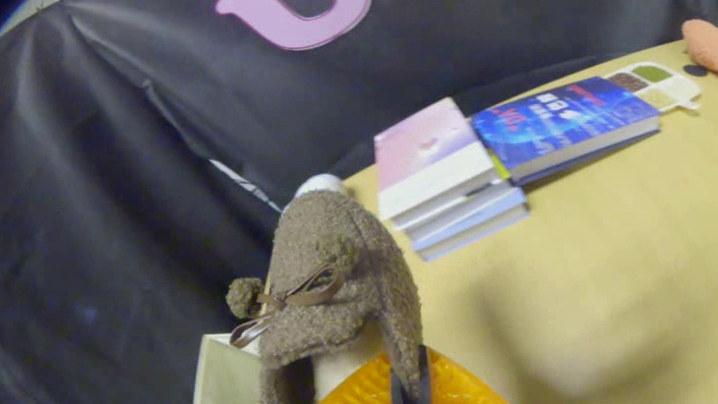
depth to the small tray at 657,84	35 cm
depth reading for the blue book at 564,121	38 cm
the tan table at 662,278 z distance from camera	21 cm
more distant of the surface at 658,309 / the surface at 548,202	the surface at 548,202
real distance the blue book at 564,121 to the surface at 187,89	82 cm
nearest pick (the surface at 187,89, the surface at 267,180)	the surface at 187,89
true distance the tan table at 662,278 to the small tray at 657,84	43 cm
